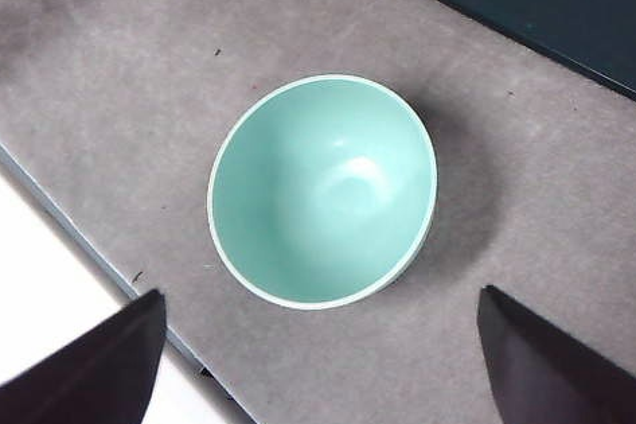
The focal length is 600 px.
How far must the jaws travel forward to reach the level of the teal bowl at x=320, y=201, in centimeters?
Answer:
21.3 cm
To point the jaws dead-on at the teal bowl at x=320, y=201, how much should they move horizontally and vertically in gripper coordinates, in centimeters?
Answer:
0.1 cm to the left / 7.5 cm down
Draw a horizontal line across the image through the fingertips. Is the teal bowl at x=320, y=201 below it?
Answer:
no
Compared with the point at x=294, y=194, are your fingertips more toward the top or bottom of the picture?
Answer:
bottom
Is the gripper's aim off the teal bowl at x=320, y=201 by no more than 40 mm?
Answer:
no
